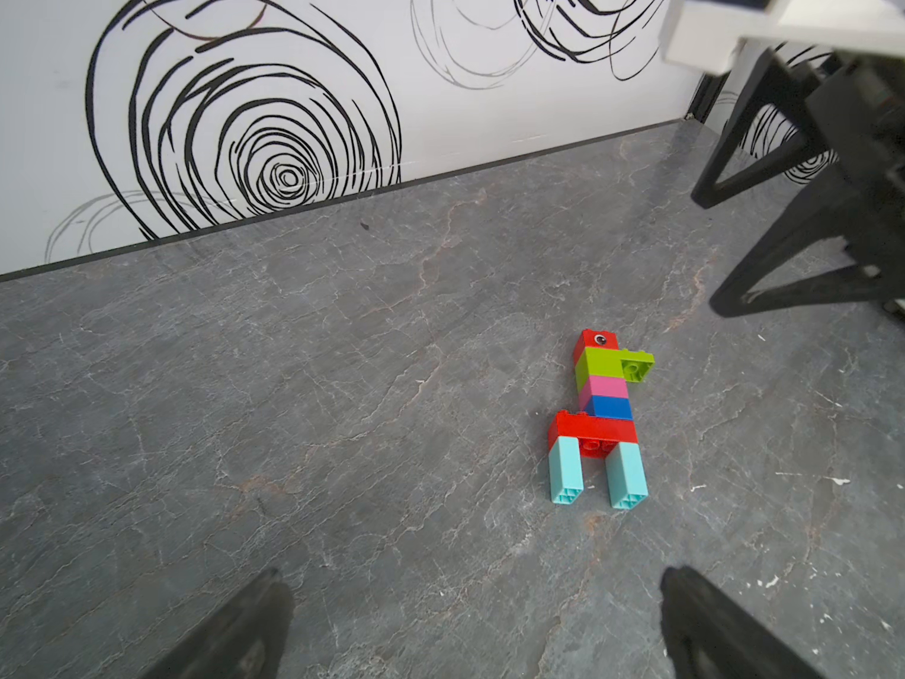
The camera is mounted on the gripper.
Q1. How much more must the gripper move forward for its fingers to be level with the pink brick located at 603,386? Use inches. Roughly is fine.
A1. roughly 9 in

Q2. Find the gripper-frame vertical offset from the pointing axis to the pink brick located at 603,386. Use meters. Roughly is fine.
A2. 0.08 m down

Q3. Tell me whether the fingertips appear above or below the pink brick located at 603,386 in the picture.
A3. below

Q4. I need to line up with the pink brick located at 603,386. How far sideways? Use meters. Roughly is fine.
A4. 0.11 m to the right

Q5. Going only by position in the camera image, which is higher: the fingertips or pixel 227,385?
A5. pixel 227,385

